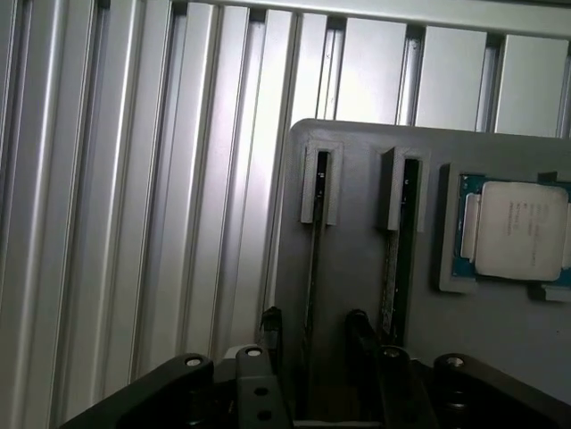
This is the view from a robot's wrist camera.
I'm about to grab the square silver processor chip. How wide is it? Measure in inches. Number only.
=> 1.5
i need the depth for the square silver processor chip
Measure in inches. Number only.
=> 5.9
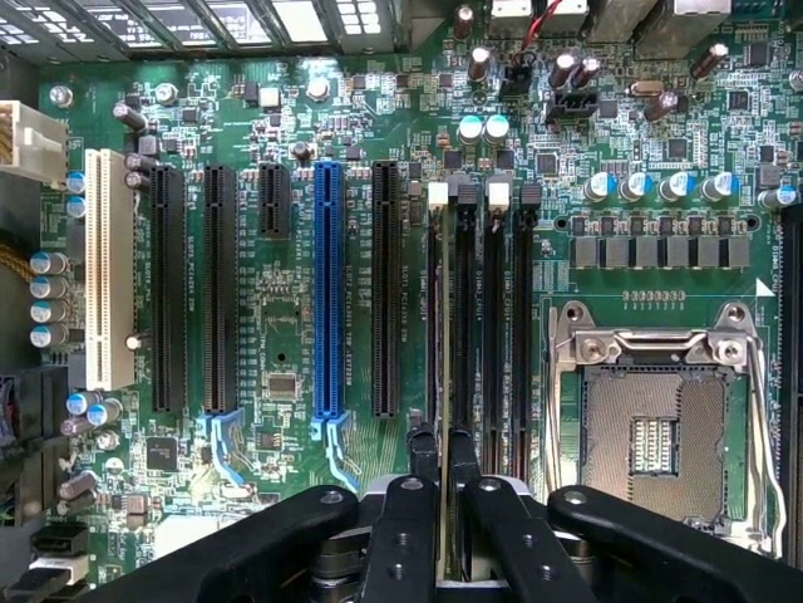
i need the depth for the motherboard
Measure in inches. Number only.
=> 6.9
